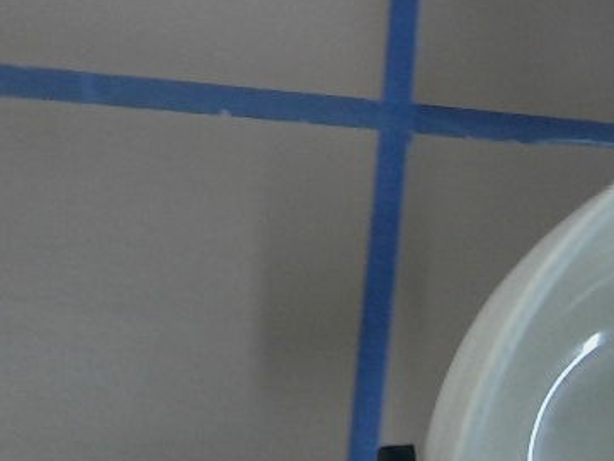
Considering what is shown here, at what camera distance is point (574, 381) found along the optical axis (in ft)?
0.638

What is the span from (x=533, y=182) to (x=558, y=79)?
0.125 ft

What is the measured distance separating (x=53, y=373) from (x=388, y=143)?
0.430 ft

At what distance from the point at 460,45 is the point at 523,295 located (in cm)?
15.2

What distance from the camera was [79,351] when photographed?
0.839ft

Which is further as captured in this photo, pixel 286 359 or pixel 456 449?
pixel 286 359

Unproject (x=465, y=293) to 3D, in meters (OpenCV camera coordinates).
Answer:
(0.054, 0.022, 0.269)

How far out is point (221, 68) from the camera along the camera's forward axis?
26.2 centimetres

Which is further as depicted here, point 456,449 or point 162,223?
point 162,223

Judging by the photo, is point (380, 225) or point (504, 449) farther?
point (380, 225)

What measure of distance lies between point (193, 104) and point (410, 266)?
9.0 cm

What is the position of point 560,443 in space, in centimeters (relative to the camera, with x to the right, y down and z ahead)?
(6.3, 5.3, 19.3)

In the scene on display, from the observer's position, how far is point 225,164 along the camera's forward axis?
0.860 feet

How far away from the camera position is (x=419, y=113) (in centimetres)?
26.8

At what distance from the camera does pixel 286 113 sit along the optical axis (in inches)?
10.35

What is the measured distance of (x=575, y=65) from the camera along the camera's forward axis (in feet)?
0.900

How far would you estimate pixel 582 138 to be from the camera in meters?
0.273

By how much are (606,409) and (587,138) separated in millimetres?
112

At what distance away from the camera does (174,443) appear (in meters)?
0.258

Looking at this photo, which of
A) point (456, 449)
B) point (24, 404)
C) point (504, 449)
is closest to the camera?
point (456, 449)

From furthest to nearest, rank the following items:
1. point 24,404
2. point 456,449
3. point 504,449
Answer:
point 24,404, point 504,449, point 456,449

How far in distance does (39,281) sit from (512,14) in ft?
0.599

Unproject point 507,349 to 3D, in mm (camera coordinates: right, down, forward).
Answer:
(35, 21, 138)
